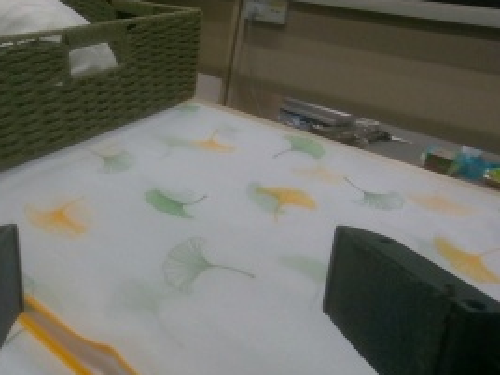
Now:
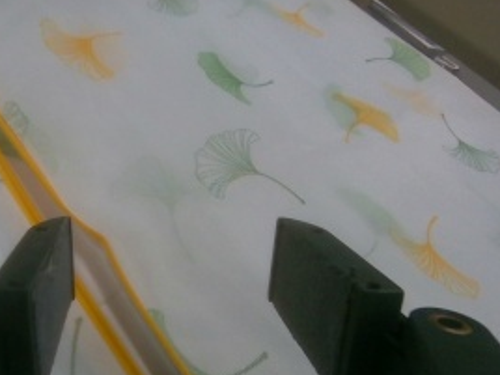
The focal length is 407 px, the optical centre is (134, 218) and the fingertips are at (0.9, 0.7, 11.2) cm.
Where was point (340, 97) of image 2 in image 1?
[261, 190]
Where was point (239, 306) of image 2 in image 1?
[228, 368]
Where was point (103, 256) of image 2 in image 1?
[113, 362]
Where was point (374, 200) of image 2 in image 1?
[310, 258]
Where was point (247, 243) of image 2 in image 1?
[221, 321]
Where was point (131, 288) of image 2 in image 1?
out of view
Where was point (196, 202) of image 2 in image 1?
[172, 302]
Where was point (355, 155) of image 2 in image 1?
[285, 229]
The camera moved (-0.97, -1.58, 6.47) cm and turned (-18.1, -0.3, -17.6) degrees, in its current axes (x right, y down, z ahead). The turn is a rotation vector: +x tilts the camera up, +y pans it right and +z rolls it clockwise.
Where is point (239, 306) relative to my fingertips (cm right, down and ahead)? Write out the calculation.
Match in image 1: (228, 368)
Lens distortion: small
Corrected for the turn = (228, 368) rotated by (18.1, 0.3, 17.6) degrees = (196, 255)
Shift in y = 255 - 306 = -51 px
Pixels from centre = 255 - 218 = 37 px
Depth = (focal length · move down - pixels from centre · move ahead) / shift = (407 · (-1.58) - 37 · 6.47) / (-51) = (-643.06 - 239.39) / (-51) = -882.45 / (-51) = 17.3 cm
Right of the camera = (x - centre x) · depth / focal length = (239 - 134) · 17.3 / 407 = 4.5 cm
Down from the camera = (y - centre y) · depth / focal length = (306 - 218) · 17.3 / 407 = 3.7 cm
From the fingertips = (right, down, depth) - fingertips = (4.5, 3.7, 17.3) - (0.9, 0.7, 11.2) = (3.6, 3.0, 6.1) cm
Would the fingertips close on that exact spot? no
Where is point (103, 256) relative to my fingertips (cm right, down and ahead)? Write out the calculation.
Match in image 1: (113, 362)
Lens distortion: small
Corrected for the turn = (113, 362) rotated by (18.1, 0.3, 17.6) degrees = (95, 218)
Shift in y = 218 - 256 = -38 px
Pixels from centre = 218 - 218 = 0 px
Depth = (focal length · move down - pixels from centre · move ahead) / shift = (407 · (-1.58) - 0 · 6.47) / (-38) = (-643.06 - 0) / (-38) = -643.06 / (-38) = 16.9 cm
Right of the camera = (x - centre x) · depth / focal length = (103 - 134) · 16.9 / 407 = -1.3 cm
Down from the camera = (y - centre y) · depth / focal length = (256 - 218) · 16.9 / 407 = 1.6 cm
From the fingertips = (right, down, depth) - fingertips = (-1.3, 1.6, 16.9) - (0.9, 0.7, 11.2) = (-2.2, 0.9, 5.7) cm
Would the fingertips close on that exact spot? no
